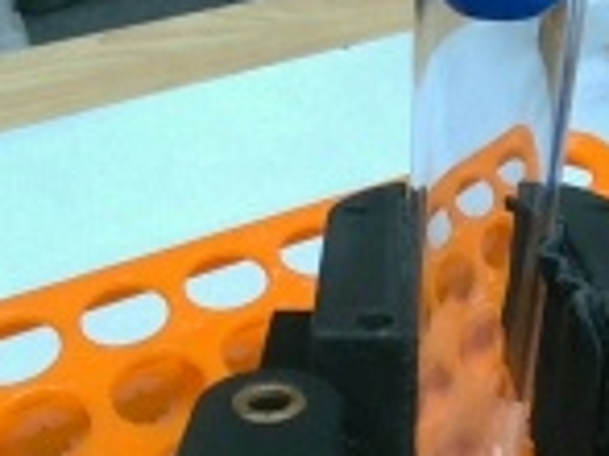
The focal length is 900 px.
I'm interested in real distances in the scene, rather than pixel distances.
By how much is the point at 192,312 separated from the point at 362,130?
154 millimetres

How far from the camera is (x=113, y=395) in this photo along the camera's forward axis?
0.176 m

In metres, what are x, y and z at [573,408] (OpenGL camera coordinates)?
(0.023, -0.016, -0.076)

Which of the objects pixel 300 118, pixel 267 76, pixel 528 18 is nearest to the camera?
pixel 528 18

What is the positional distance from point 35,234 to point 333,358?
232mm

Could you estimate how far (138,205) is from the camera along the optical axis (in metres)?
0.300

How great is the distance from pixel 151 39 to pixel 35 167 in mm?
131

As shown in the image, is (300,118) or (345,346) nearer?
(345,346)

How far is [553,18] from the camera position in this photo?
6.1 cm

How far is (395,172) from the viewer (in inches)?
12.15

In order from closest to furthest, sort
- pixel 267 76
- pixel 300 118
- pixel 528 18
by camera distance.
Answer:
pixel 528 18 < pixel 300 118 < pixel 267 76

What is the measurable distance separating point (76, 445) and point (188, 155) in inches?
6.26

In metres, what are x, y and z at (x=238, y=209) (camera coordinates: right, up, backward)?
(-0.021, 0.006, -0.297)

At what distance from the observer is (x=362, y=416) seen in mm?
77

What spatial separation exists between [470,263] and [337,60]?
1.000 ft

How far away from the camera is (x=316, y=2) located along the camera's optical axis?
0.456 m

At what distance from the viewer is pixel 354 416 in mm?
77

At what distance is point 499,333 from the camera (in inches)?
3.08

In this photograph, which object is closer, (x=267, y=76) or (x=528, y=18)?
(x=528, y=18)

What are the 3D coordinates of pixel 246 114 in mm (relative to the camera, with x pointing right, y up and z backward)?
(-21, 43, -340)

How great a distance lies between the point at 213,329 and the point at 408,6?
304 millimetres

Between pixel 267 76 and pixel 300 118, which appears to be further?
pixel 267 76

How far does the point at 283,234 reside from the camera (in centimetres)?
20.9
